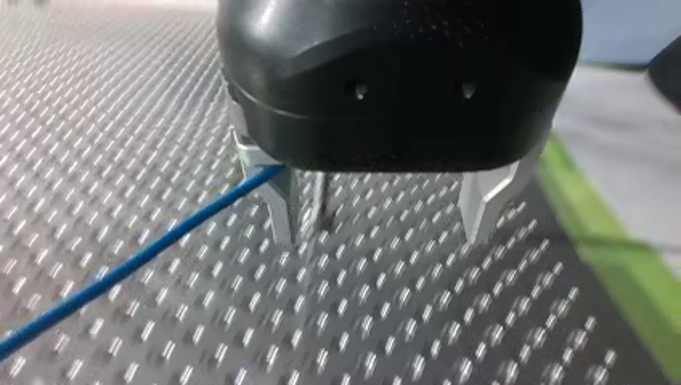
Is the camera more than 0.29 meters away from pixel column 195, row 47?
Yep.
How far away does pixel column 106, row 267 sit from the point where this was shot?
0.226 meters.
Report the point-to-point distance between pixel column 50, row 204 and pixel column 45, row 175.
0.032 meters.
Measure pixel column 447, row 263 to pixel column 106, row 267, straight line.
0.168 meters.
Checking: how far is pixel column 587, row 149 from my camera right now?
0.419 meters.
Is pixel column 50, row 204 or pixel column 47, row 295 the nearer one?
Pixel column 47, row 295.
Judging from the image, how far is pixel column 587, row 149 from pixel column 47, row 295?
0.403 meters.
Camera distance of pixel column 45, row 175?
0.282 meters.
